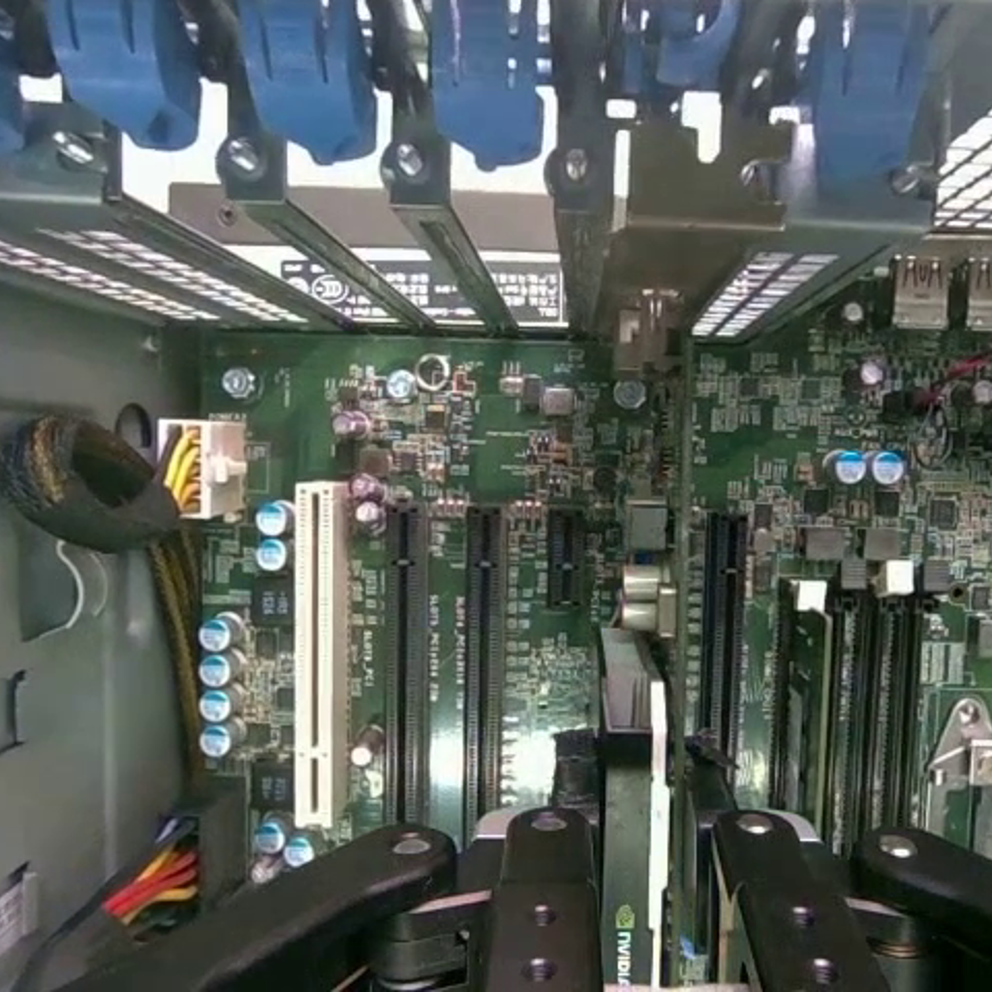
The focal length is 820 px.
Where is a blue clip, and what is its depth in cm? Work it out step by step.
Location: (484, 67)
Endpoints: (432, 86), (535, 83)
Apparent span = √((535 − 432)² + (86 − 83)²) = 103 px
Physical span ≈ 1.1 cm
Distance = focal length × physical span / apparent span = 820 × 1.1 / 103 = 8.8 cm
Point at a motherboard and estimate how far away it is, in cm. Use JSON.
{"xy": [947, 604], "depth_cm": 21.4}
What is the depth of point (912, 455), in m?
0.211
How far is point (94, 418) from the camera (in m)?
0.175
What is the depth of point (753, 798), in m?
0.213
